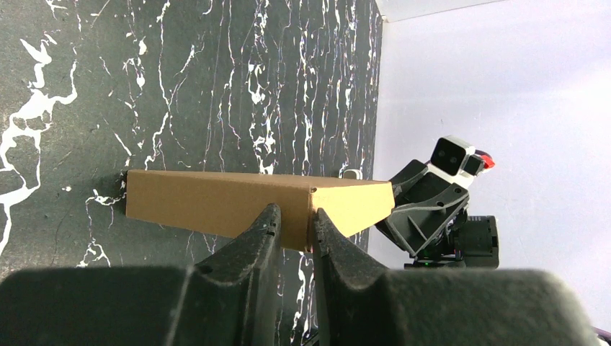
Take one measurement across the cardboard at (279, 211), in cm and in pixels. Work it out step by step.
True size ≈ 19.2 cm
Edge pixels: (127, 203), (383, 218)
Size in the image = sqrt((383 - 127)^2 + (218 - 203)^2) = 256 px
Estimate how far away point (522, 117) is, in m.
0.707
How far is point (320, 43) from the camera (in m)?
0.468
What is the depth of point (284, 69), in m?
0.375
